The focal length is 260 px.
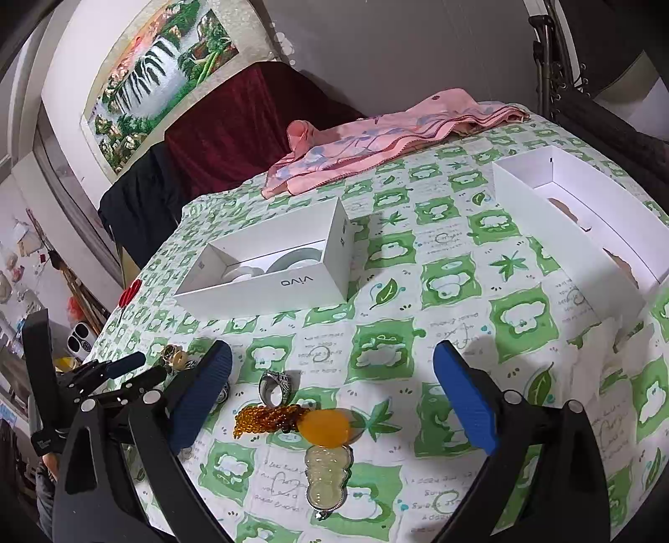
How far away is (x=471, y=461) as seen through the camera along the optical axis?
3.40 inches

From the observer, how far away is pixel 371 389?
0.14 metres

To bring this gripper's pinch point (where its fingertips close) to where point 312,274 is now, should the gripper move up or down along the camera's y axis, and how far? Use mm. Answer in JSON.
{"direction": "up", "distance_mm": 36}

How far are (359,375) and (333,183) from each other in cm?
30.9

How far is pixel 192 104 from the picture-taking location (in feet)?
2.18

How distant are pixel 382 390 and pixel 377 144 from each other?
390 millimetres

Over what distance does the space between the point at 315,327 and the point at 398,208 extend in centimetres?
15.8

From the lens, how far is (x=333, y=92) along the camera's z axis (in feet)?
2.06

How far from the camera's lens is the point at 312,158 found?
479 mm

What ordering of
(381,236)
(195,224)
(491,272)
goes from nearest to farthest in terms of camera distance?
(491,272) < (381,236) < (195,224)

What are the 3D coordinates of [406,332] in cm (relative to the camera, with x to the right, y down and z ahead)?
(4.8, 3.8, 16.0)

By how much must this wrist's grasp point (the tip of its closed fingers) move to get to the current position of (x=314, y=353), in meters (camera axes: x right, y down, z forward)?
(-0.014, 0.021, 0.049)

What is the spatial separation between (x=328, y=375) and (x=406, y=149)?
14.03 inches

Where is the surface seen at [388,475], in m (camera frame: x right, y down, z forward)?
(0.028, 0.103, 0.099)

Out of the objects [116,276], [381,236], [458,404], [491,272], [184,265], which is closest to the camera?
[458,404]

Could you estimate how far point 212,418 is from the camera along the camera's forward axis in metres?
0.16

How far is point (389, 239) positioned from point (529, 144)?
10.94 inches

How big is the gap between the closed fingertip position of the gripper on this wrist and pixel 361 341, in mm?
44

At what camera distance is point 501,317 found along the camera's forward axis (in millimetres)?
135

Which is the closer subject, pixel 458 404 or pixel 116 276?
pixel 458 404

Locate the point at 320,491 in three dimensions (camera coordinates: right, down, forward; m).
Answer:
(-0.007, 0.119, 0.103)

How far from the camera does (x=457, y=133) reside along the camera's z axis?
14.14 inches

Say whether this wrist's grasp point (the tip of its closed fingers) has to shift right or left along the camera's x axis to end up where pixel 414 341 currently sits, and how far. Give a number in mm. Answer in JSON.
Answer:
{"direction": "right", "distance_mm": 50}

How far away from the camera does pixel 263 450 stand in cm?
13.4

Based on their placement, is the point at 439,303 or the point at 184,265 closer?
the point at 439,303

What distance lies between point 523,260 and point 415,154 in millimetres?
265

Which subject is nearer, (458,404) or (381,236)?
(458,404)
